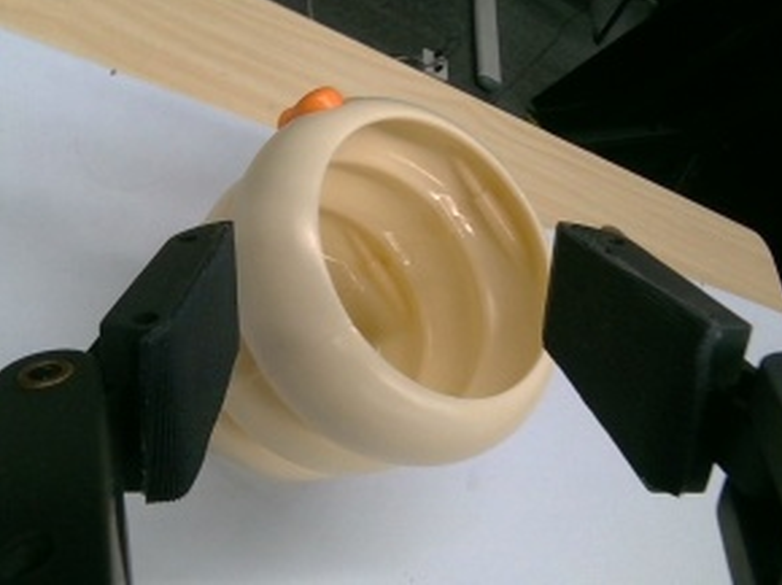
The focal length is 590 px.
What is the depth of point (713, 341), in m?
0.073
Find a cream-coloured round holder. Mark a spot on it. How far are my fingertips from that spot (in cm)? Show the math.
Where the fingertips would meet: pixel (406, 295), depth ≈ 11.2 cm
Cream-coloured round holder: pixel (370, 373), depth ≈ 13.1 cm
Ahead = object depth - fingertip depth = 13.1 - 11.2 = 1.9 cm
Right of the fingertips ≈ -0.6 cm
Down from the fingertips ≈ 1.9 cm
Distance = √(ahead² + right² + down²) = √(1.9² + (-0.6)² + 1.9²) = 2.8 cm
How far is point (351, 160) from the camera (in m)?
0.178
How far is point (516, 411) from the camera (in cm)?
15.3
